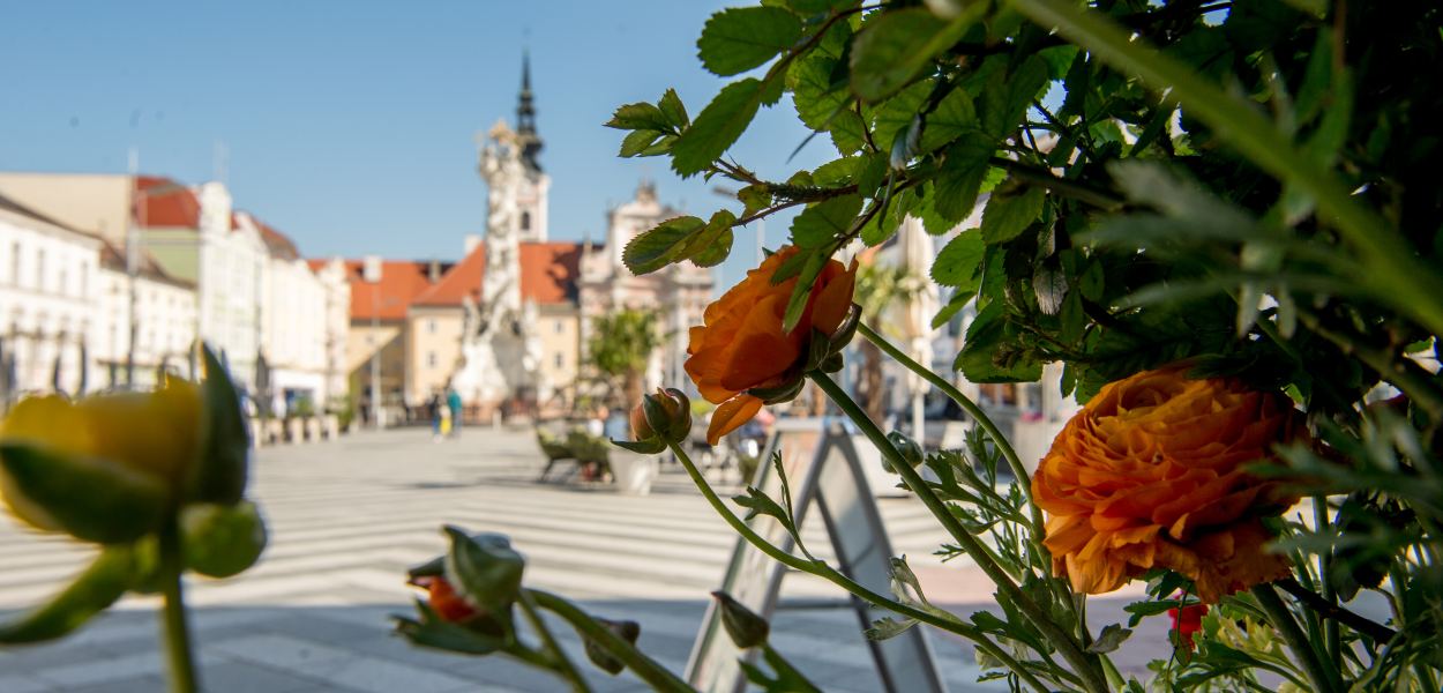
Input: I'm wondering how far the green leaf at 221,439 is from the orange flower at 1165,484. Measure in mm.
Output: 246
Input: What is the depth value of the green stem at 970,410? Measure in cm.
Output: 47.2
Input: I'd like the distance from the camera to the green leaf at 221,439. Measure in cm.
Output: 46.0
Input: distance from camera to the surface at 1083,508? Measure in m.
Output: 0.468
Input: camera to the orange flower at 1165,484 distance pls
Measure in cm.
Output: 46.7
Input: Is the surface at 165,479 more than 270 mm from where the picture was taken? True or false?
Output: True
